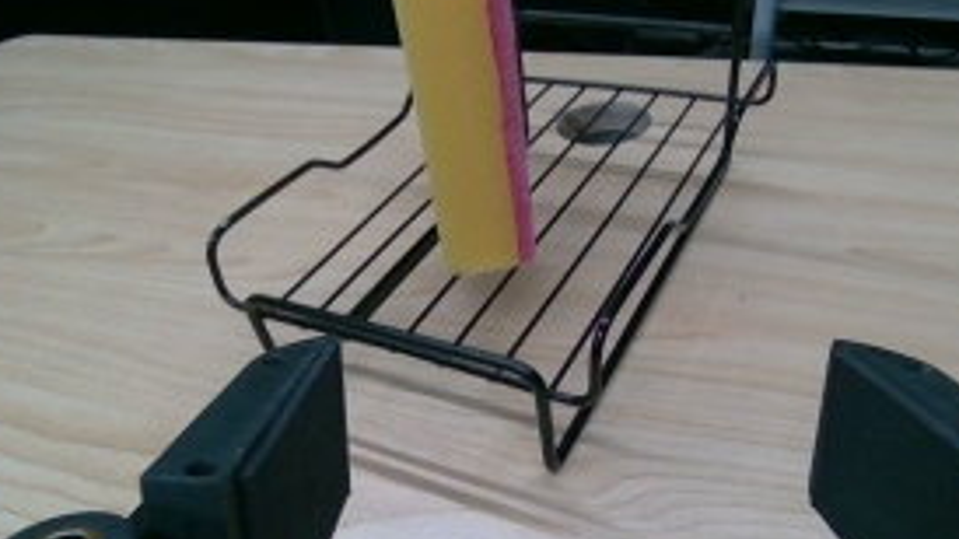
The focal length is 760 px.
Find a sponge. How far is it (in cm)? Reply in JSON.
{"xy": [463, 134], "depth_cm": 22.2}
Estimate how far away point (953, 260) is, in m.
0.287
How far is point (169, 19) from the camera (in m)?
1.461
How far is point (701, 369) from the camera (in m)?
0.261
